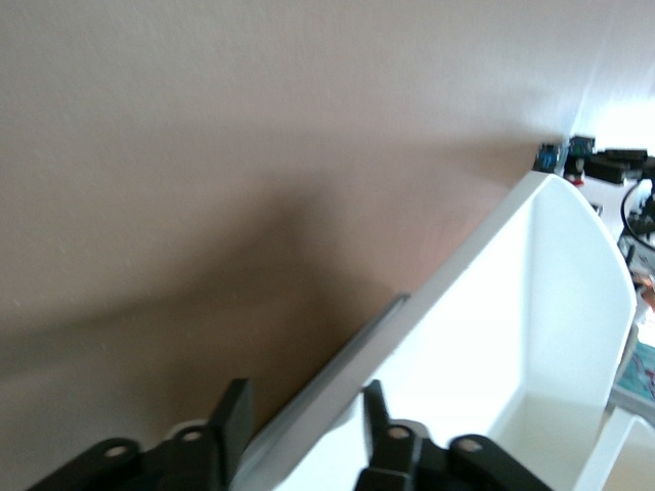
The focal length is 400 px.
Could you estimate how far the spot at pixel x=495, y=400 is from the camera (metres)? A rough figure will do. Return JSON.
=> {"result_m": 0.32}
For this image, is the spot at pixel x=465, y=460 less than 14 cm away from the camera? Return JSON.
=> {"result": true}
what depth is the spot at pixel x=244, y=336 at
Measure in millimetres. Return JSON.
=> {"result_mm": 298}
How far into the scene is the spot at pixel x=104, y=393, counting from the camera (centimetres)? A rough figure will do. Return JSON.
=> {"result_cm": 24}
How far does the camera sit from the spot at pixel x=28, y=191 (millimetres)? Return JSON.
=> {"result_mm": 178}
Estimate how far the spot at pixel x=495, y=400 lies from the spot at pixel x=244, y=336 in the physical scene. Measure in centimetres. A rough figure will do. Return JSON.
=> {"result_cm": 21}
